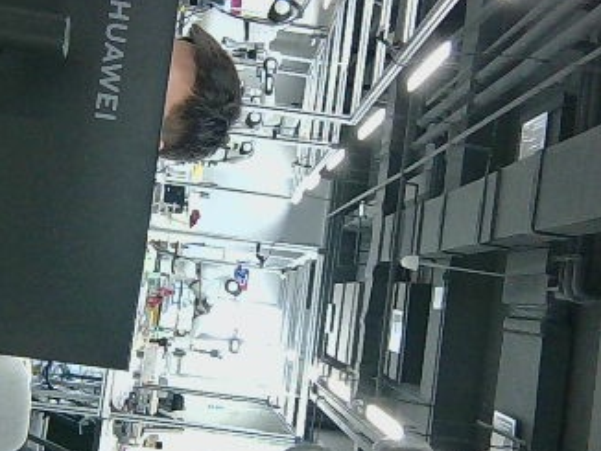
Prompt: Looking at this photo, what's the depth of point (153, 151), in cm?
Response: Depth: 73.1 centimetres.

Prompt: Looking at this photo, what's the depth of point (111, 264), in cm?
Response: Depth: 72.4 centimetres.

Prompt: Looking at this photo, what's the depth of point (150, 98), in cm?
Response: Depth: 73.4 centimetres.

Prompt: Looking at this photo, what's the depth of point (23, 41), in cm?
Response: Depth: 68.0 centimetres.

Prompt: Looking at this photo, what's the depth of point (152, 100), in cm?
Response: Depth: 73.4 centimetres.

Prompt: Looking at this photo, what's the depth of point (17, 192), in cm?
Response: Depth: 72.0 centimetres.

